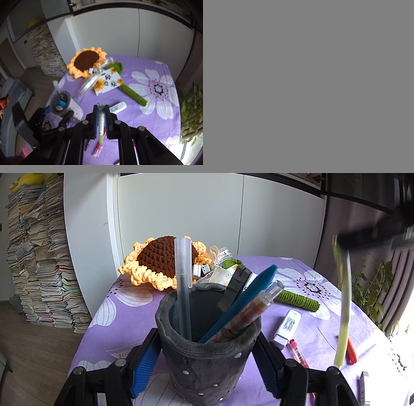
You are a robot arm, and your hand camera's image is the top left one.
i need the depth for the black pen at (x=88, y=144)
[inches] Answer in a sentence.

The distance from the camera to the black pen at (x=88, y=144) is 7.3 inches.

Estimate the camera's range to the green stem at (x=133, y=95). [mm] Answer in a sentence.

Seen from the camera, the green stem at (x=133, y=95) lies at a depth of 245 millimeters.

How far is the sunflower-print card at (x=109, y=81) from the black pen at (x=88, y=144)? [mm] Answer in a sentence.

Between the sunflower-print card at (x=109, y=81) and the black pen at (x=88, y=144), the distance is 227 millimeters.

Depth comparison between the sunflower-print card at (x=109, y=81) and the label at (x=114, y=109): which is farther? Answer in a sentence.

Between the sunflower-print card at (x=109, y=81) and the label at (x=114, y=109), the more distant from the lens is the sunflower-print card.

